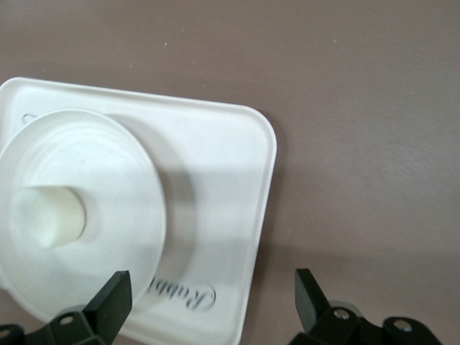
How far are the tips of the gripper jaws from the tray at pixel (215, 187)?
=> 9.1 centimetres
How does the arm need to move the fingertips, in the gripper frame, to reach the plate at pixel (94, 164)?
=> left 12.3 centimetres; up 5.5 centimetres; forward 11.7 centimetres
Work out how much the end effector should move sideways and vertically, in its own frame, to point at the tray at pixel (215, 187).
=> left 0.3 centimetres; up 3.9 centimetres
